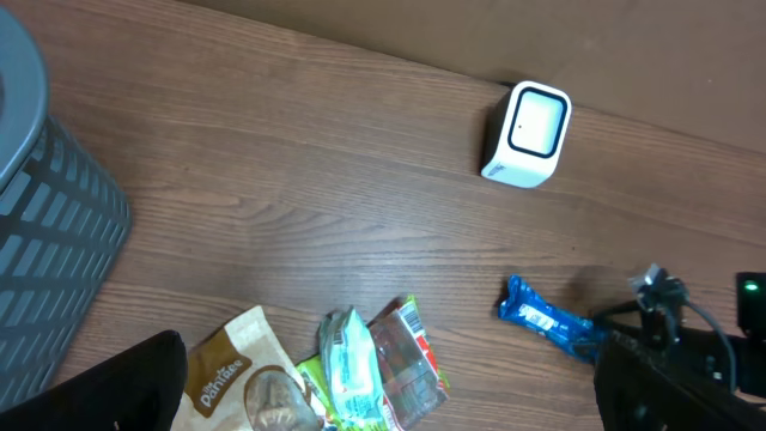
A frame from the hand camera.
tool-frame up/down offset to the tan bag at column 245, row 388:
down: 26.5 centimeters
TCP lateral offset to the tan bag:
left: 14.4 centimeters
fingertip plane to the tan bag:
21.2 centimeters
